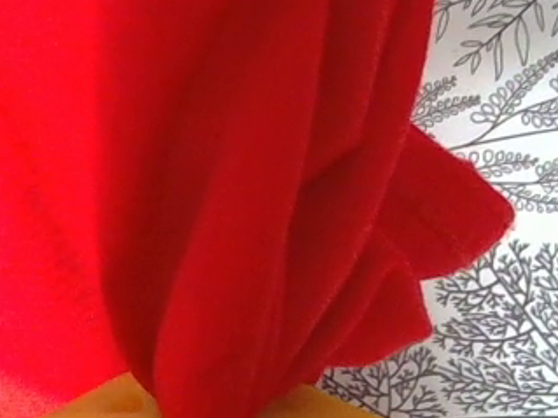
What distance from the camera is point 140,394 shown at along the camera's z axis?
83 millimetres

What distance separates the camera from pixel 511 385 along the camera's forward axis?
16.7 centimetres

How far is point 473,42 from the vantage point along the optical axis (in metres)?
0.158

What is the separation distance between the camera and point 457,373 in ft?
0.549

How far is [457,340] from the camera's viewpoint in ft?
0.545

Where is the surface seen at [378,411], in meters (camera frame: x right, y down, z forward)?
(0.023, 0.047, 0.169)

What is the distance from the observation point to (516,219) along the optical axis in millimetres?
161

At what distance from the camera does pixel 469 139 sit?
16.1cm

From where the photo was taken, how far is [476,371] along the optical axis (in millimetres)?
167

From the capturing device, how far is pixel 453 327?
0.544 feet
